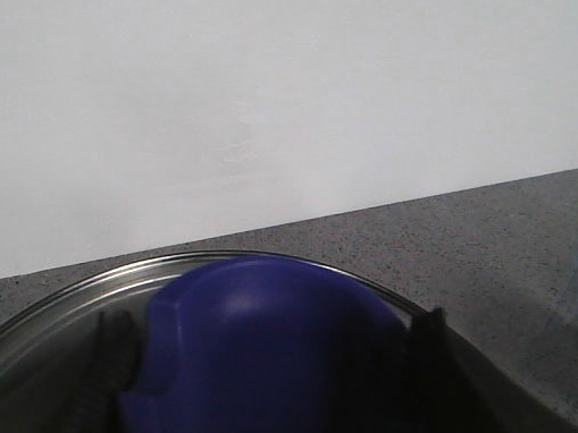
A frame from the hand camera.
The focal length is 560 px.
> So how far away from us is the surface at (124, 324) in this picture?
Maybe 102 mm.
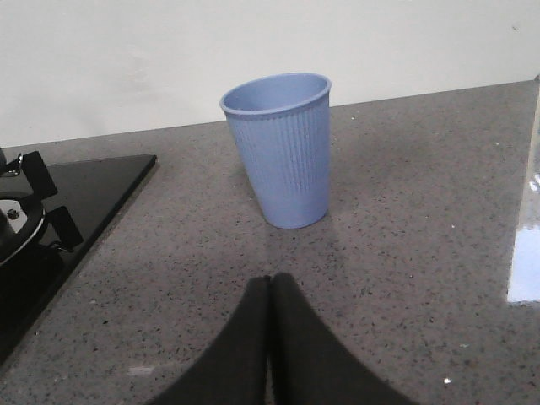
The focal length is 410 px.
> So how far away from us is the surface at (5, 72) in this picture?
Maybe 580 mm.
